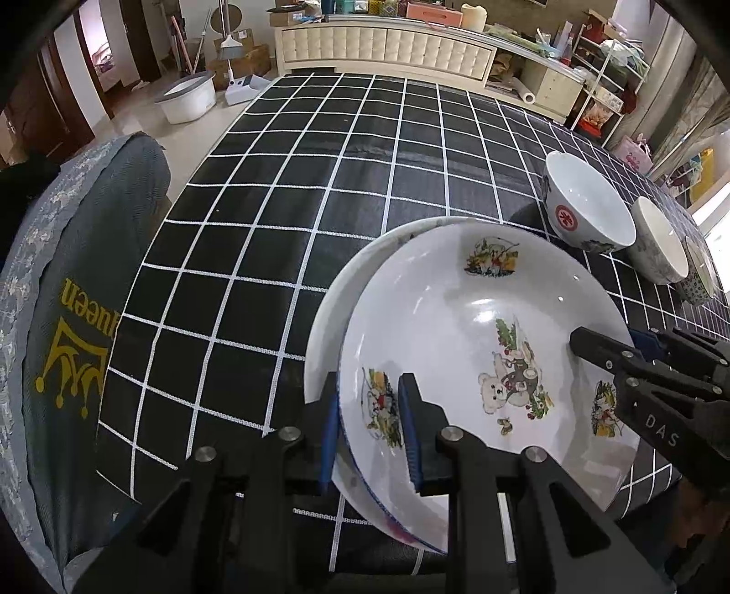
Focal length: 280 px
Ranking point [348, 231] and point [172, 358] by depth, the farther comes out as point [348, 231].
Point [155, 332] lies at roughly 0.16 m from the camera.
As far as I can tell, the black checked table @ [319, 182] is 0.22 m from the camera.
